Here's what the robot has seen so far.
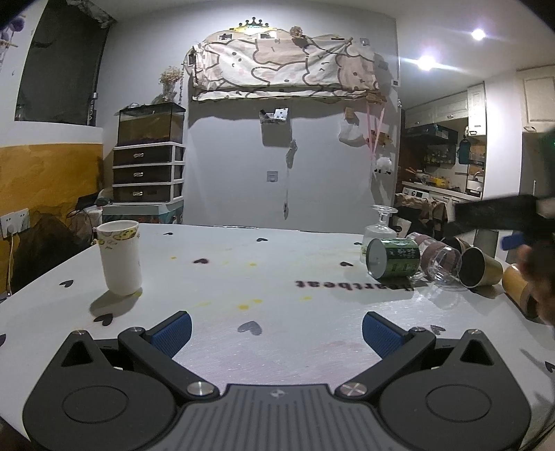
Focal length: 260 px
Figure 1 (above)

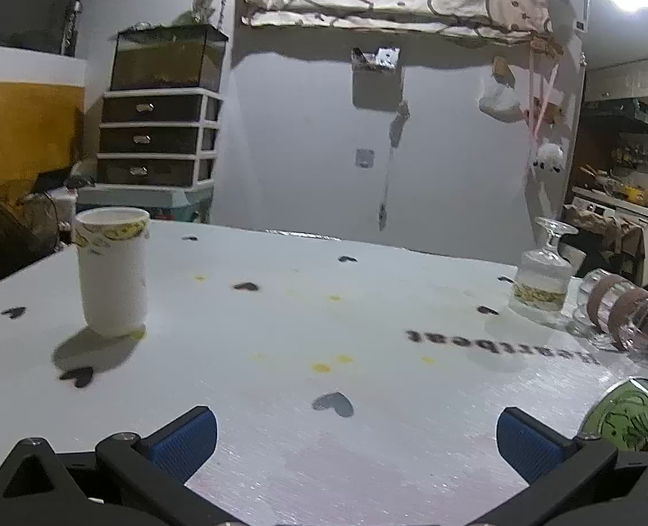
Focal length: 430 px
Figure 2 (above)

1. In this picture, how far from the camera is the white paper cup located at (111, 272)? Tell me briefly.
The white paper cup located at (111, 272) sits about 31 centimetres away.
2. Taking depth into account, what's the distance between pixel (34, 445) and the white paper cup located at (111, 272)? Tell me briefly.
Estimated: 25 centimetres.
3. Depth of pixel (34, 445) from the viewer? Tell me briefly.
8 centimetres, roughly.
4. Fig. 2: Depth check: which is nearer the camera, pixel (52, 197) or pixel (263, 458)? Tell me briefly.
Closer: pixel (263, 458)
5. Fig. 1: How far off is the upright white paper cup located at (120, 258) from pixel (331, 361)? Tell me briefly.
approx 29 centimetres
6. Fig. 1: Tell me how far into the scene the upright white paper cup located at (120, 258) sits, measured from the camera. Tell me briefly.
It's about 30 centimetres away.
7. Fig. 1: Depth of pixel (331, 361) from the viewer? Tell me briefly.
Roughly 25 centimetres.
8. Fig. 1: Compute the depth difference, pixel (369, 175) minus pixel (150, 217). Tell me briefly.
That's about 22 centimetres.
